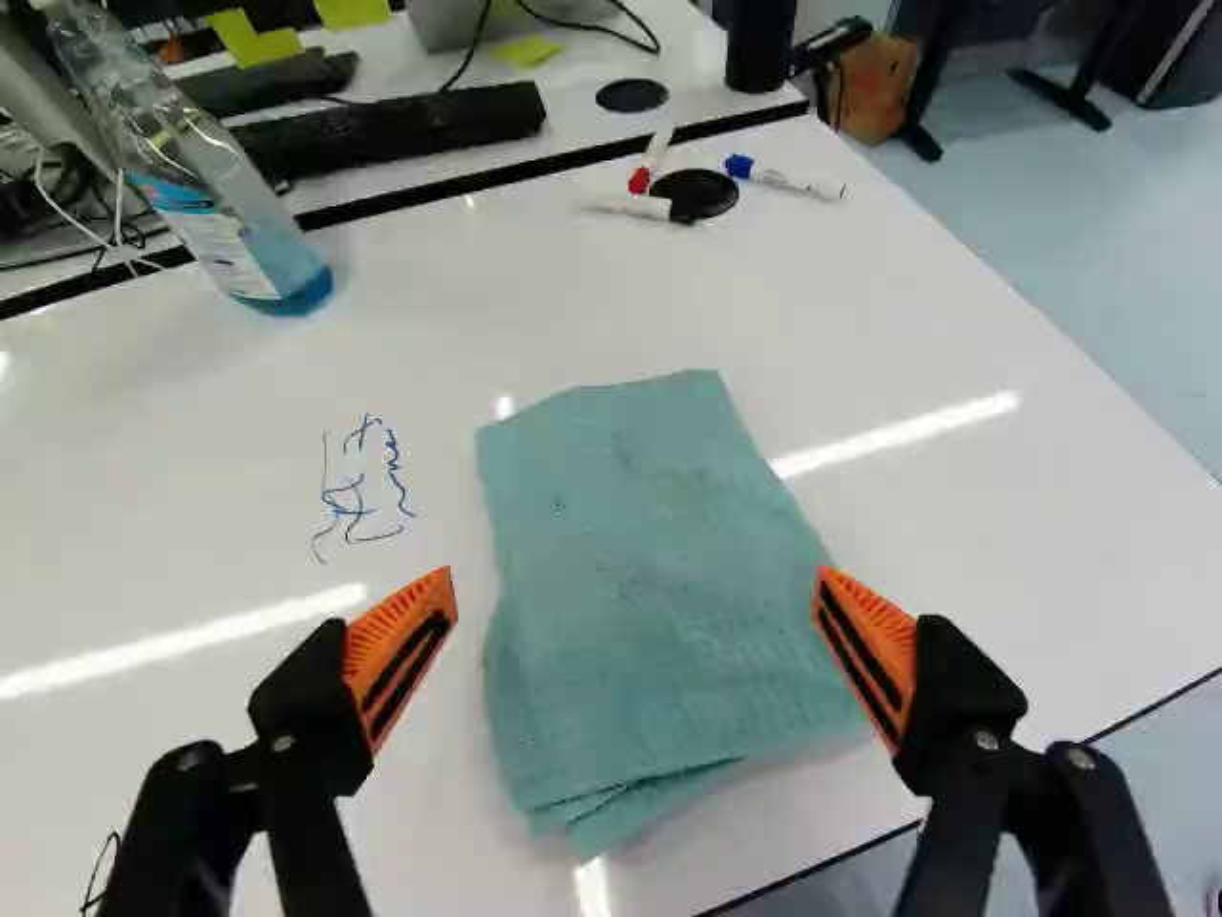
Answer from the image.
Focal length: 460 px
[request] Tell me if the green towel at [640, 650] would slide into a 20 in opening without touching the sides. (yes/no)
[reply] Yes.
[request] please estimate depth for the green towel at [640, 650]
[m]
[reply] 0.224 m.
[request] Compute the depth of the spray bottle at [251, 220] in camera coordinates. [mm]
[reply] 331 mm.
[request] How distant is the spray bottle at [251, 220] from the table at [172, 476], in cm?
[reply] 19.6 cm.
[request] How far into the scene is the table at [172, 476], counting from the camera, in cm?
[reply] 31.9 cm.
